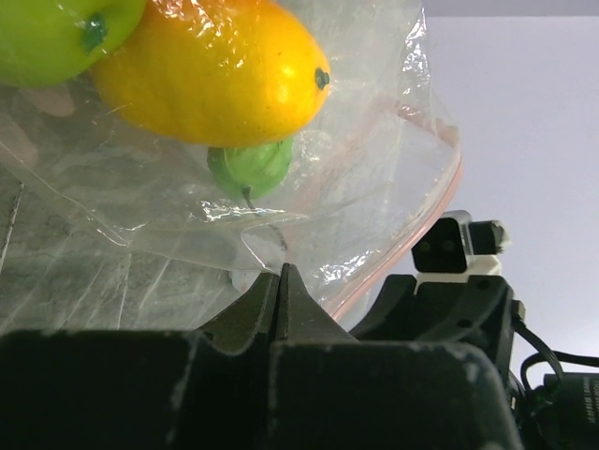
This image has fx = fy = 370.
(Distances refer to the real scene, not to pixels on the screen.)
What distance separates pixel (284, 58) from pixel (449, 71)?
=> approximately 28.6 in
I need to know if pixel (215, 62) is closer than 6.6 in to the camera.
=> yes
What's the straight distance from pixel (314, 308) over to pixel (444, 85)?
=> approximately 30.3 in
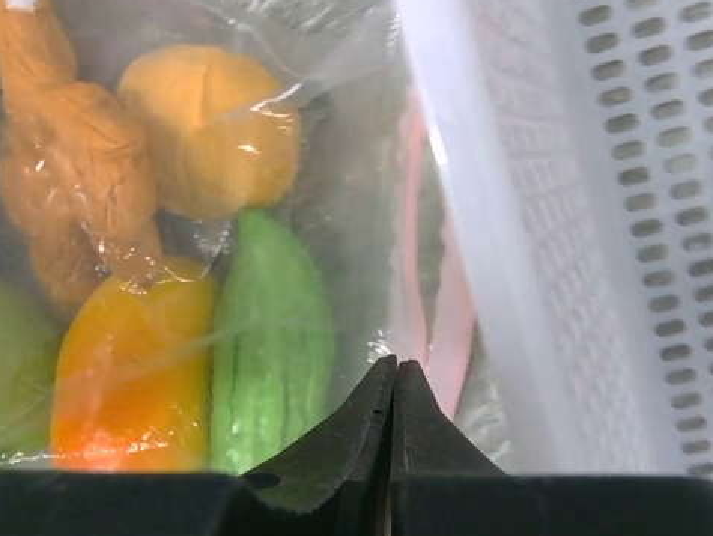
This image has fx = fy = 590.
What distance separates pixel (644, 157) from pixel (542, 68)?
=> approximately 1.9 in
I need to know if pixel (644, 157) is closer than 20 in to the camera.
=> yes
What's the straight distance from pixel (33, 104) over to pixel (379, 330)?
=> approximately 5.5 in
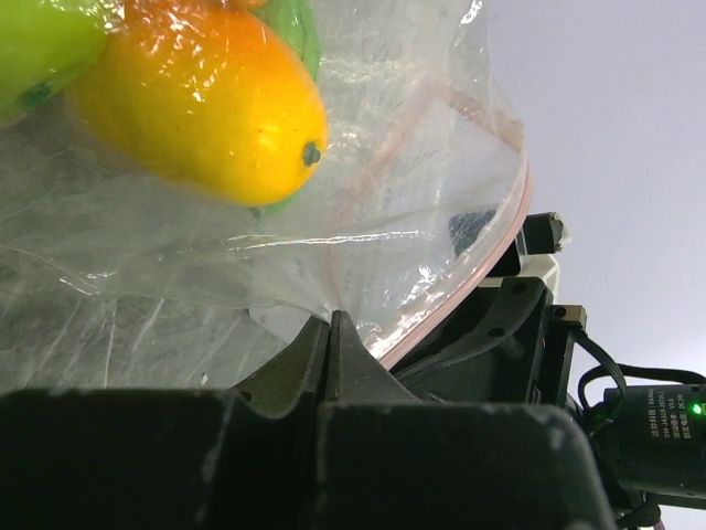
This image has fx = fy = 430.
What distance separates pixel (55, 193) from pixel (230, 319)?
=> approximately 6.5 in
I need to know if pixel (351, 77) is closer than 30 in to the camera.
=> yes
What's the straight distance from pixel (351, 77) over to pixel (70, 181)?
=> approximately 8.0 in
